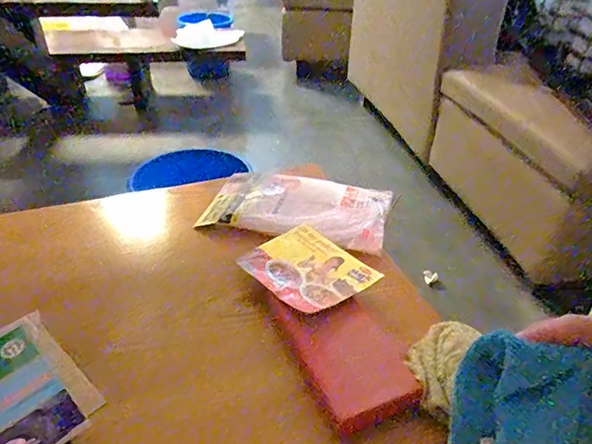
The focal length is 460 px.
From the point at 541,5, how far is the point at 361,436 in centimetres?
123.7

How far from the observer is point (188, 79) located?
1871mm

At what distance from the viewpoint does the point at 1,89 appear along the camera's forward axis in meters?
1.665

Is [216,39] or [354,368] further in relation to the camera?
[216,39]

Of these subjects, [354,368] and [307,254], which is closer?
[354,368]

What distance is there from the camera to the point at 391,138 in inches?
61.46

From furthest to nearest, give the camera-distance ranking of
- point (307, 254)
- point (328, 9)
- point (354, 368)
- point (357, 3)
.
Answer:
point (328, 9)
point (357, 3)
point (307, 254)
point (354, 368)

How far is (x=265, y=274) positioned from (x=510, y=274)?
28.63 inches

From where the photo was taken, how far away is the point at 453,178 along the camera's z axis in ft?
4.087

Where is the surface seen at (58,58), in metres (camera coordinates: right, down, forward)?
(-0.911, -0.627, 1.777)

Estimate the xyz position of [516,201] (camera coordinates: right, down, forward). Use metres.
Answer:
(0.459, -0.042, 0.963)

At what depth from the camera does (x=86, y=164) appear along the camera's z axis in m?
1.804

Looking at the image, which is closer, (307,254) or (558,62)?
(307,254)

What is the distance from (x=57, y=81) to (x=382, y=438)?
1.849 meters

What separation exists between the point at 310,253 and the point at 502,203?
652mm

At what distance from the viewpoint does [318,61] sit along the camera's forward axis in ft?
6.335

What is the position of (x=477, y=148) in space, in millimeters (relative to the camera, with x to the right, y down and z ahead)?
(431, -175, 1100)

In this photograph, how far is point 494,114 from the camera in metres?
1.011

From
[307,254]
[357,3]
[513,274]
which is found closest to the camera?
[307,254]

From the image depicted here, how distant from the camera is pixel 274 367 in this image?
42.2 centimetres

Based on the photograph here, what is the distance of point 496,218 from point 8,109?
1.677 m

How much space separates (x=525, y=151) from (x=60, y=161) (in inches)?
63.36

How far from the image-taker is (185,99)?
1.859 metres
